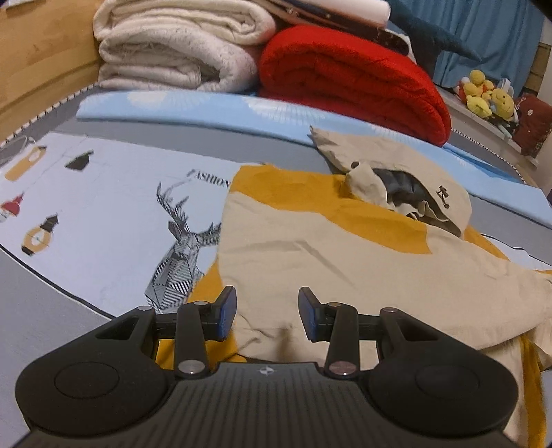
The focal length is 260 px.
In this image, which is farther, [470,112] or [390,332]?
[470,112]

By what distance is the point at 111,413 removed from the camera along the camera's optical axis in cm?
3.7

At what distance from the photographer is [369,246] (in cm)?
30.6

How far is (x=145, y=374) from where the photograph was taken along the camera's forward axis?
0.05 meters

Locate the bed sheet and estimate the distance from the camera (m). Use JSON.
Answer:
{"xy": [104, 207], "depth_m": 0.323}

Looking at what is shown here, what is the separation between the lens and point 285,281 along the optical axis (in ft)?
0.87

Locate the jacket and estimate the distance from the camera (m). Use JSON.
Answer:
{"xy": [345, 262], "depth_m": 0.286}

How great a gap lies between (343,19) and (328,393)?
0.80 meters

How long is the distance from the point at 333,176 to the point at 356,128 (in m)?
0.24

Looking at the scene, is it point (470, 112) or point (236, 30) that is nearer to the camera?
point (236, 30)

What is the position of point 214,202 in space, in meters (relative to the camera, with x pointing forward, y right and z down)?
(0.361, -0.078, -0.040)

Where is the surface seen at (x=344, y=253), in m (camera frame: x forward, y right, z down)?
(0.295, 0.089, 0.026)

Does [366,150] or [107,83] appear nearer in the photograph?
[366,150]

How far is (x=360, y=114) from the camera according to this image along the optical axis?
23.80 inches

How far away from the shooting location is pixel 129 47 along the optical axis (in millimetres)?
549

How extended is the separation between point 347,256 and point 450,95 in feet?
4.99

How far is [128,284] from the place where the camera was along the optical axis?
9.96 inches

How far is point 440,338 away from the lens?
0.07m

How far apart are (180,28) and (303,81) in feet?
1.21
